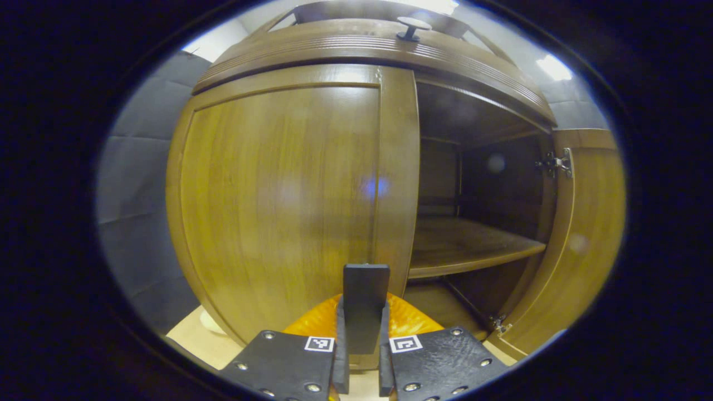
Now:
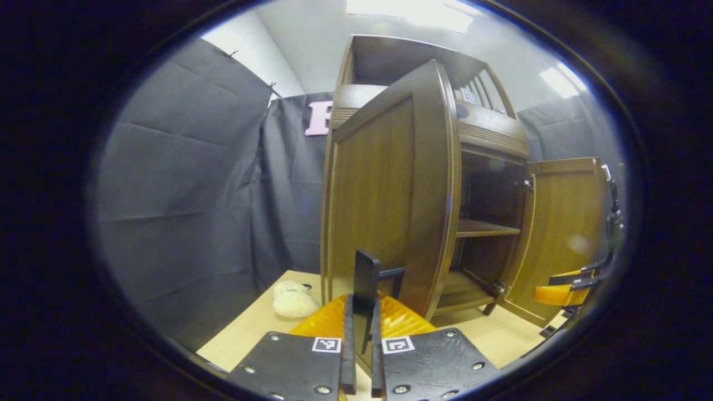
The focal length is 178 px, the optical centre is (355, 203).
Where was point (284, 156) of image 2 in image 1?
hidden
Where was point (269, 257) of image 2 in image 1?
hidden
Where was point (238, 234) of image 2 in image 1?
hidden
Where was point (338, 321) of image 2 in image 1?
on the gripper
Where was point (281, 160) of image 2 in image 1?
hidden
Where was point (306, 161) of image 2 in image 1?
hidden
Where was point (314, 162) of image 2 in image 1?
hidden
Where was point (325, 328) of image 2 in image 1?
on the gripper
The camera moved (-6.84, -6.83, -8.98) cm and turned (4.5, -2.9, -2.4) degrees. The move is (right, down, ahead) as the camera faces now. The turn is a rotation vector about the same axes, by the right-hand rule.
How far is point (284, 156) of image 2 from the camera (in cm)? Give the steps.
Match in image 1: hidden, so can't triangulate
Depth ≈ 100.0 cm
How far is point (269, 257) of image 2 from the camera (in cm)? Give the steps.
Match in image 1: hidden, so can't triangulate
Depth ≈ 99.0 cm
